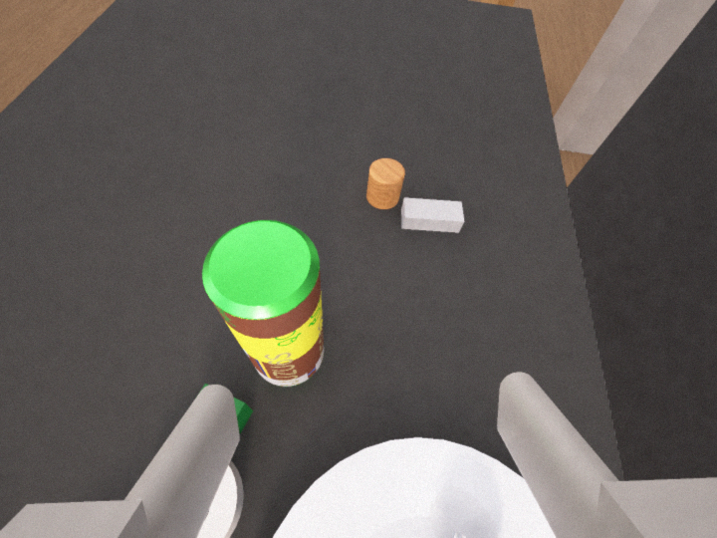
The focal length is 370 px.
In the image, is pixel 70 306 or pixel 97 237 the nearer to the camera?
pixel 70 306

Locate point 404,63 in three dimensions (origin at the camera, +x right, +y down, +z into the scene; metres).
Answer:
(0.062, -0.276, 0.490)

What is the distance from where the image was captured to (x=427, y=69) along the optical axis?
1.595ft

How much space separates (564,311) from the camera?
12.39 inches

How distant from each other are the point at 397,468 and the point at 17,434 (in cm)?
25.2

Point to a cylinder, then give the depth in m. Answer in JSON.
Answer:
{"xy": [384, 183], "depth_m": 0.327}

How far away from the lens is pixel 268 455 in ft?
0.803

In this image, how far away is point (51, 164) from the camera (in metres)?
0.360

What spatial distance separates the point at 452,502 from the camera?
0.231 m

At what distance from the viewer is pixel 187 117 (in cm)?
40.8

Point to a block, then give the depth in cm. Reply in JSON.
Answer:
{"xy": [432, 215], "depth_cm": 33.7}

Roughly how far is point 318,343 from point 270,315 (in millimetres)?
80

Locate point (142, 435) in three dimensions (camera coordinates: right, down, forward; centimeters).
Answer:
(-14.5, 11.2, 24.6)

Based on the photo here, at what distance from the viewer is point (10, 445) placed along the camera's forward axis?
0.238 metres

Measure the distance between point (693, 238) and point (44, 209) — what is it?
79.7 centimetres

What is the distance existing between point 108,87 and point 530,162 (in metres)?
0.493

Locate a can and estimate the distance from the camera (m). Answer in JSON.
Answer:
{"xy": [270, 297], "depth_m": 0.157}

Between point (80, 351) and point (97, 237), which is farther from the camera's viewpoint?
point (97, 237)

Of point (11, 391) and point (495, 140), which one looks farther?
point (495, 140)

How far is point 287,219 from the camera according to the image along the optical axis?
345mm
